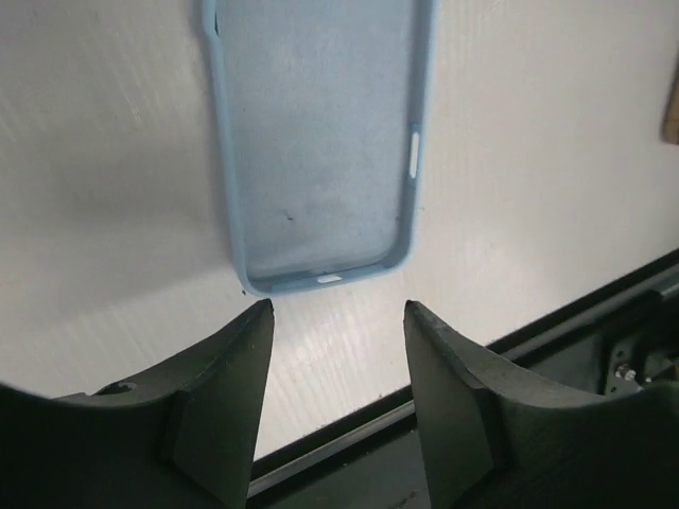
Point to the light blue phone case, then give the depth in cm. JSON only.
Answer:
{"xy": [317, 137], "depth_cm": 16.5}

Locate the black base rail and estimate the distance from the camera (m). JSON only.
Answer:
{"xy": [594, 318], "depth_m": 0.303}

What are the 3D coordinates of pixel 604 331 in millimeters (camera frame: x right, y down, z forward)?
(194, 52, 306)

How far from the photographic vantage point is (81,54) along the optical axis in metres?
0.13

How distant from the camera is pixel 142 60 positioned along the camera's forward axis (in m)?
0.13

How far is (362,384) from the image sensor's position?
0.23 meters

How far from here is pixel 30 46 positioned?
12.0cm

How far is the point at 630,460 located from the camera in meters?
0.04

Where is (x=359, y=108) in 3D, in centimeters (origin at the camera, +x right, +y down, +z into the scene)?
(0.7, -6.1, 16.7)

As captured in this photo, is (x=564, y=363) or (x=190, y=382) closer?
(x=190, y=382)

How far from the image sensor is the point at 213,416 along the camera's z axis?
8.4 centimetres

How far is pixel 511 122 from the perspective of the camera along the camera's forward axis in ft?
0.66

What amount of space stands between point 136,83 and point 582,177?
22.8 cm

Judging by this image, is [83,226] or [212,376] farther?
[83,226]

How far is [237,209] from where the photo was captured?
0.16 m

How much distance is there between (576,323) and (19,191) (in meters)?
0.32

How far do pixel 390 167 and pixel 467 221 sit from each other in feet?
0.19

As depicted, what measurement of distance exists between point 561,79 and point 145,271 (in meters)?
0.21

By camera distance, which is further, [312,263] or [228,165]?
[312,263]
